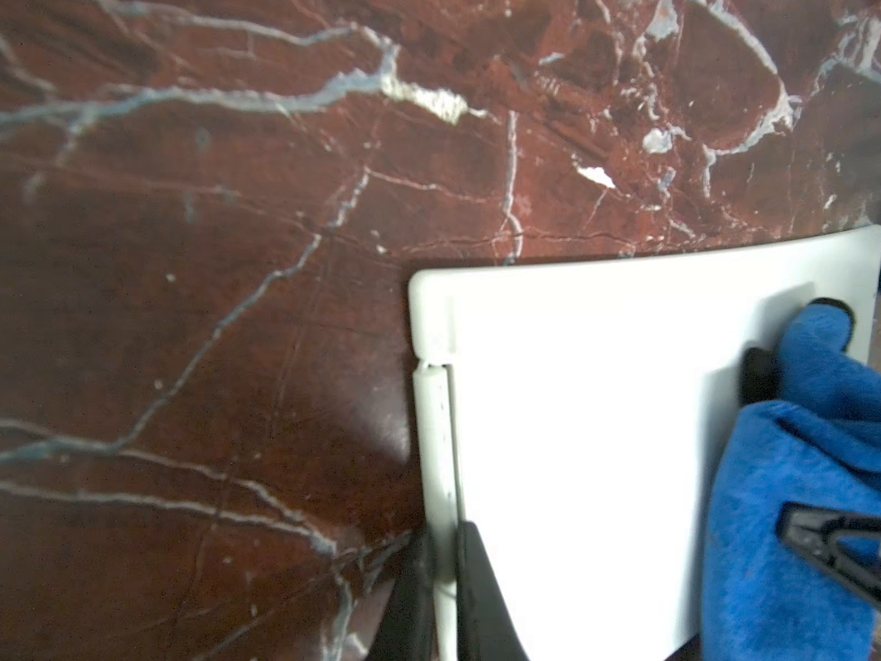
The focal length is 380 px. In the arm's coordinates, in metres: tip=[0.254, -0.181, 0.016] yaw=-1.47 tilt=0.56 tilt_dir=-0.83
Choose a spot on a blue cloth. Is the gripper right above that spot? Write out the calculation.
Blue cloth: at (835, 446)
Spot straight below the gripper: (444, 537)
Offset right in the image ≈ 0.132 m
Offset up in the image ≈ 0.007 m
Image right, in the arm's axes = (cos(yaw), sin(yaw)) = (cos(-1.47), sin(-1.47)) = (0.101, -0.995)
Image up, in the arm's axes = (-sin(yaw), cos(yaw)) = (0.995, 0.101)
Move = offset right × image right + offset up × image up = 0.132 × (0.101, -0.995) + 0.007 × (0.995, 0.101) = (0.020, -0.131) m
Goal = tip + move = (0.254, -0.181) + (0.020, -0.131) = (0.274, -0.312) m
Length of the move = √(0.020² + (-0.131)²) = 0.133 m
Lined up (within 0.02 m)? 0.133 ≥ 0.02, so no
